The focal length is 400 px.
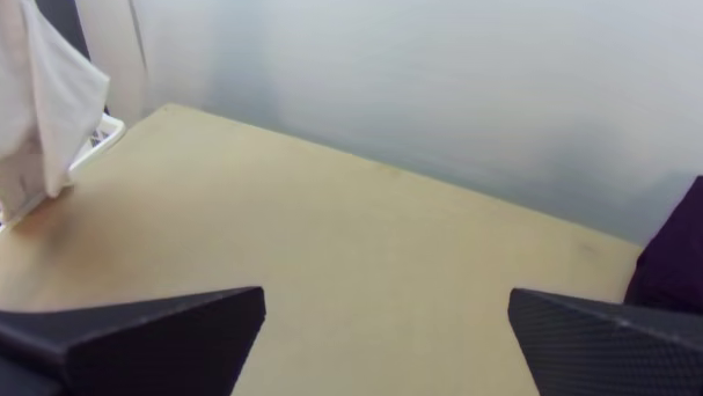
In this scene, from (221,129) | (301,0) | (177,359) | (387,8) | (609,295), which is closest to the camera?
(177,359)

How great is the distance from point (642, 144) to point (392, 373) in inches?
18.61

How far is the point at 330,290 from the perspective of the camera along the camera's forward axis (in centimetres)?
44.0

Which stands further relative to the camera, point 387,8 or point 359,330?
point 387,8

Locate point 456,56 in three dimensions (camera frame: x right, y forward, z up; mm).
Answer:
(159, 569, 219)

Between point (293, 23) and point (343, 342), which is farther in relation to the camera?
point (293, 23)

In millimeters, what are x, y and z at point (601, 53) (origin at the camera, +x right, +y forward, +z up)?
(333, 435, 198)

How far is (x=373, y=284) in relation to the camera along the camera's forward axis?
0.442 metres

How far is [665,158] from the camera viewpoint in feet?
1.480

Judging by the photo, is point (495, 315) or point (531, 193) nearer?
point (495, 315)

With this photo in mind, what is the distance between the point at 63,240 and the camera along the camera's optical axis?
533 mm

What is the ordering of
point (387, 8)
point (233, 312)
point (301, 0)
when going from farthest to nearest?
1. point (301, 0)
2. point (387, 8)
3. point (233, 312)

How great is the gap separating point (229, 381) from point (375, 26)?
62.8cm

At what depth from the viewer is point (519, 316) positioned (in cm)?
9.7

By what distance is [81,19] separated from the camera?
1.254 metres

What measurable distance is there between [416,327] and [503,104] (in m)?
0.370

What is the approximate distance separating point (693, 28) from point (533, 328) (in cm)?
52.0

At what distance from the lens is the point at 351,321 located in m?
0.408

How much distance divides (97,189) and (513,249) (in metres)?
0.696

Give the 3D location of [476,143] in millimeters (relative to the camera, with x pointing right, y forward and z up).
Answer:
(208, 639, 93)

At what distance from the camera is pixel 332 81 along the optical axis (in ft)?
2.413

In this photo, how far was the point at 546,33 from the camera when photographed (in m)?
0.467

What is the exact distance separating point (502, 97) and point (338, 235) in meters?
0.323
